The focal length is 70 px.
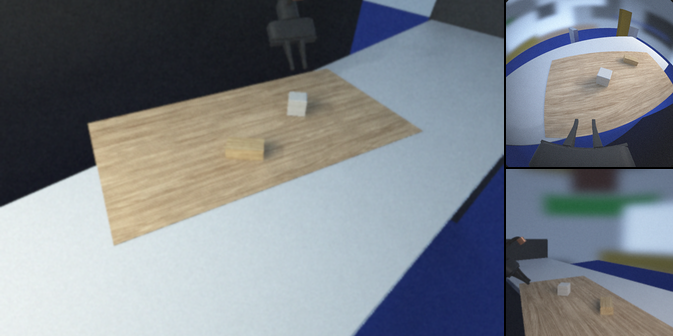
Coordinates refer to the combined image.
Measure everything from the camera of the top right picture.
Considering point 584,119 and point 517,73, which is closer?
point 584,119

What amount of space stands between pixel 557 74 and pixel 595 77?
0.158 m

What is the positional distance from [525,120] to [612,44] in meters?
0.630

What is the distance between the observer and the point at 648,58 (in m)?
0.355

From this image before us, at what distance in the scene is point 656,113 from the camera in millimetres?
585

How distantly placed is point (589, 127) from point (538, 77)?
11.92 inches

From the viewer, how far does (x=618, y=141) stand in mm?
655

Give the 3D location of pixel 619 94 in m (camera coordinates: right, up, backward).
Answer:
(0.099, -0.038, -0.221)

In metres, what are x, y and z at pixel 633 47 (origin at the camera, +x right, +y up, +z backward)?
(0.333, 0.270, -0.431)

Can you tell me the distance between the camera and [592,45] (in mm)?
426

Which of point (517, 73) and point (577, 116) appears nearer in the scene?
point (577, 116)

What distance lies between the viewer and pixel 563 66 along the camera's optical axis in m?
0.306

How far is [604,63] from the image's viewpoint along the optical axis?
30.8cm

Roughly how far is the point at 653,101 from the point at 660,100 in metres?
0.057

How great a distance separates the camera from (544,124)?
0.551ft

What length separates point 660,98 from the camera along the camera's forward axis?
0.649ft

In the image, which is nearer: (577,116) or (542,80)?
(577,116)

